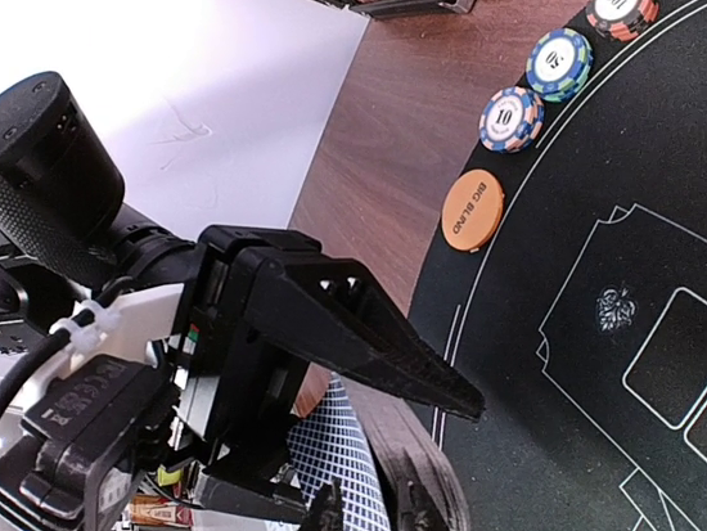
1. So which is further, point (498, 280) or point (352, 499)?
Point (498, 280)
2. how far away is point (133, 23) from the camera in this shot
Approximately 16.5 inches
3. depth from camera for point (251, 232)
Approximately 5.9 inches
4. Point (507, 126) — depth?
Approximately 8.7 inches
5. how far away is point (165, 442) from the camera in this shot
Approximately 4.0 inches
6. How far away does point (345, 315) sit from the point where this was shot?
Approximately 5.2 inches
